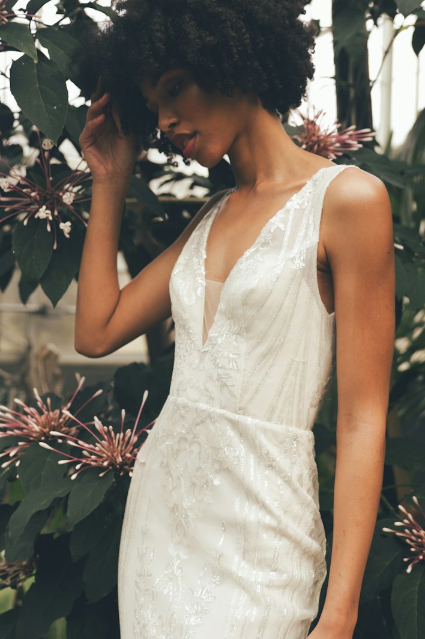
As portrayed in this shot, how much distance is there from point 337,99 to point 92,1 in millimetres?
770

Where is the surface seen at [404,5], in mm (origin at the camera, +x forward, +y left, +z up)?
(1508, -340, 557)

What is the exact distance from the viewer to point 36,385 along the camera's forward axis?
3688mm

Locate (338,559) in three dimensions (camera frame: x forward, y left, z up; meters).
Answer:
(1.07, -0.16, -0.31)

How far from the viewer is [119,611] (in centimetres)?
133

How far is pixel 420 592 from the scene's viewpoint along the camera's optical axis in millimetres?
1305

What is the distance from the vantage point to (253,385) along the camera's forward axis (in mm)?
1183

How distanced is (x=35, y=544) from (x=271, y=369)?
666 millimetres

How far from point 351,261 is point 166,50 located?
0.44 meters

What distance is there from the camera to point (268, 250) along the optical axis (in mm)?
1211

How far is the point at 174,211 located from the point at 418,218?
74 centimetres

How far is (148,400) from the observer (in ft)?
5.51

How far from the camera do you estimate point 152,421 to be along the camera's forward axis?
1.56 metres

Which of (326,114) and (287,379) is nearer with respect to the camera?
(287,379)

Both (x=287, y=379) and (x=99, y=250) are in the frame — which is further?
(x=99, y=250)

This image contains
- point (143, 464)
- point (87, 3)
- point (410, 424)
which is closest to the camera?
point (143, 464)

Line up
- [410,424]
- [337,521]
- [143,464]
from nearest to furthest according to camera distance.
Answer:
1. [337,521]
2. [143,464]
3. [410,424]

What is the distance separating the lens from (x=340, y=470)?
1.09 m

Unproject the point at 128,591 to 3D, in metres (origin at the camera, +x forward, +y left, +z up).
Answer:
(1.25, 0.12, -0.40)

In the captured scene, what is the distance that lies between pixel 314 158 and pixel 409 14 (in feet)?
1.28

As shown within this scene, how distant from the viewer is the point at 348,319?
3.66 feet

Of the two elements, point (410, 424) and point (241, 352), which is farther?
point (410, 424)

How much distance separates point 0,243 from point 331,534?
3.71ft
